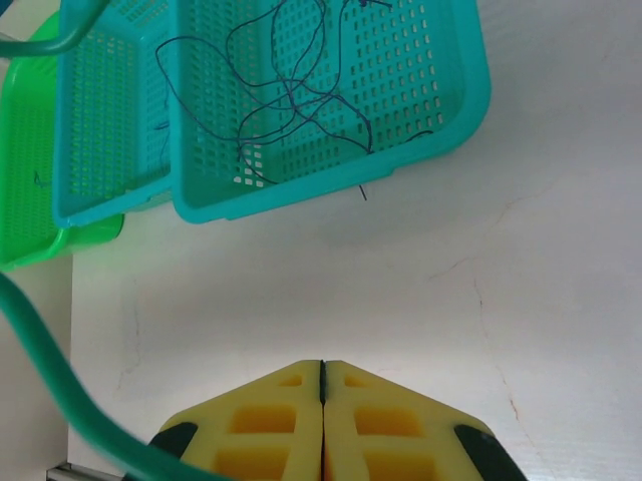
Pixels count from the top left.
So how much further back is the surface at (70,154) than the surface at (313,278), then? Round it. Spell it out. twelve centimetres
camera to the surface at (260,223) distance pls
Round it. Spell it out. forty-three centimetres
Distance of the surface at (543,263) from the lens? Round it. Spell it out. twenty-eight centimetres
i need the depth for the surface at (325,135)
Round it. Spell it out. thirty-nine centimetres
